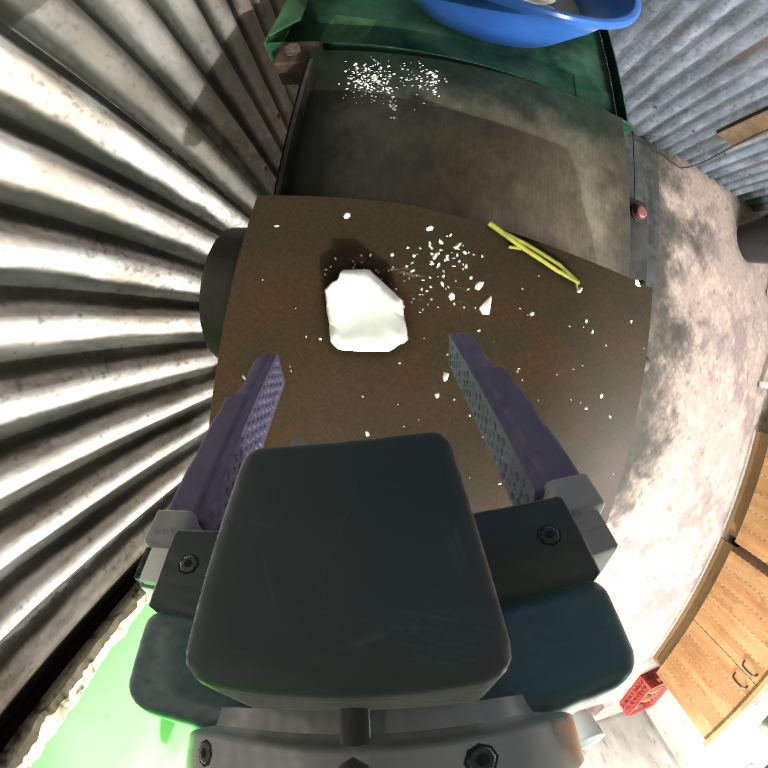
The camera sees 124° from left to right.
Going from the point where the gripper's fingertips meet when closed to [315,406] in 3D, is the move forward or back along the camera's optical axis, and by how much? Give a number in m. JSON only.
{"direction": "forward", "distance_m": 0.076}

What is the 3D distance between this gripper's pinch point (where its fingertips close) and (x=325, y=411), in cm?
8.9

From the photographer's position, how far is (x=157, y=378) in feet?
1.658

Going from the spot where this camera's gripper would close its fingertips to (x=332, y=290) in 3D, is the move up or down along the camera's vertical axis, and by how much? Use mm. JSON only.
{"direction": "up", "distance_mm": 48}

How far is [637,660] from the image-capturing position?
1411 mm

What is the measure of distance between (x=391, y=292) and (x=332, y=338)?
4.8 cm

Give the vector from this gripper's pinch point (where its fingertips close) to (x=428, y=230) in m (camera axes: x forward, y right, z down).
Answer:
(0.059, 0.040, -0.093)

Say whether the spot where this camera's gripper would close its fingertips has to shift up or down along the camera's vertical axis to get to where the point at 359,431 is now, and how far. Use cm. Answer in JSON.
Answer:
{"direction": "down", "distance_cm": 4.5}

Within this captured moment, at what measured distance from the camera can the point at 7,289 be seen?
194 mm

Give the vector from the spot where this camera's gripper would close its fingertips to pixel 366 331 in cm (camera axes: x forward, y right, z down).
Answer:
(5.6, -0.2, -2.1)

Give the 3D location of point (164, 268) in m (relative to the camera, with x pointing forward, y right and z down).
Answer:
(0.465, -0.345, -0.181)

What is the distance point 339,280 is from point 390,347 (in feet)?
0.179

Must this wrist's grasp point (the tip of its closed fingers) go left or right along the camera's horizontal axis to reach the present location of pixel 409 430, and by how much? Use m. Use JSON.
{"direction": "right", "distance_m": 0.027}

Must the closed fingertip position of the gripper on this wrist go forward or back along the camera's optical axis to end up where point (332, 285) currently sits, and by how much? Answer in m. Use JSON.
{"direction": "forward", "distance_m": 0.053}

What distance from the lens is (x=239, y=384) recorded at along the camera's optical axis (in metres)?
0.241

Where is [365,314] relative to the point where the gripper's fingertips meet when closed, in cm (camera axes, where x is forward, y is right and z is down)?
(5.6, -0.3, -3.2)

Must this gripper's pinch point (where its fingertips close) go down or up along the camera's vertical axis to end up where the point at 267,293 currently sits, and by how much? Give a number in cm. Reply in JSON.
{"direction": "up", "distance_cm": 5.1}

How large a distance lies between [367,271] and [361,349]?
0.051m

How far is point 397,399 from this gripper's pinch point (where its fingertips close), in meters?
0.082

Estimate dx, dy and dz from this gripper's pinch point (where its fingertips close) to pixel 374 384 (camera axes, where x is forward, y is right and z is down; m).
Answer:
(0.075, 0.003, 0.012)
